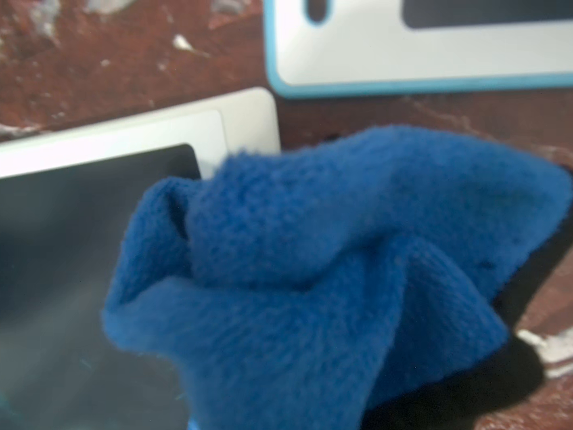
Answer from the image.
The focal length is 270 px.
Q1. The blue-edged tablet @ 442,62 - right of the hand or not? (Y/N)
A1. Y

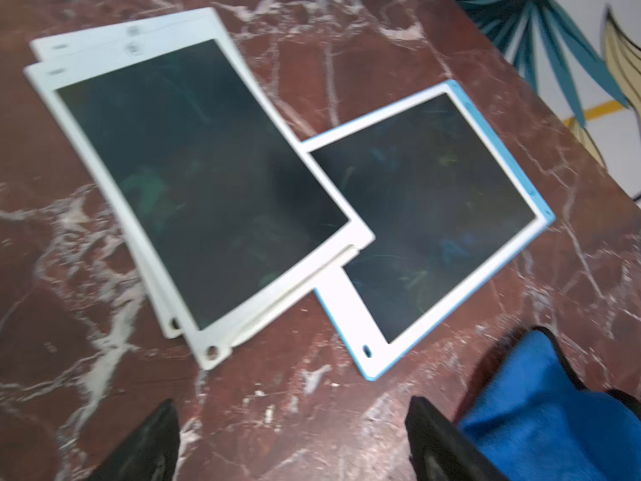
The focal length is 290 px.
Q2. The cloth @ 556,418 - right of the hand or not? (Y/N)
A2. Y

